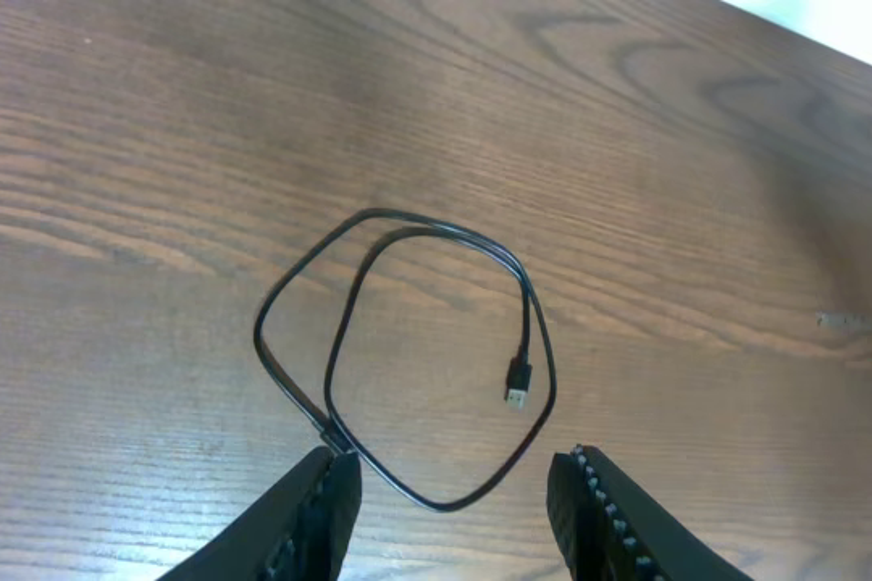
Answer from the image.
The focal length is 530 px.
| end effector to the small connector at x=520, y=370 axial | 26.1 centimeters. |
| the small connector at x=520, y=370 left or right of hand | Right. |
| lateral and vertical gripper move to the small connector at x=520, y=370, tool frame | Right 4.8 centimeters and down 15.7 centimeters. |
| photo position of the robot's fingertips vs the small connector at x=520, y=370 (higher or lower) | Lower. |
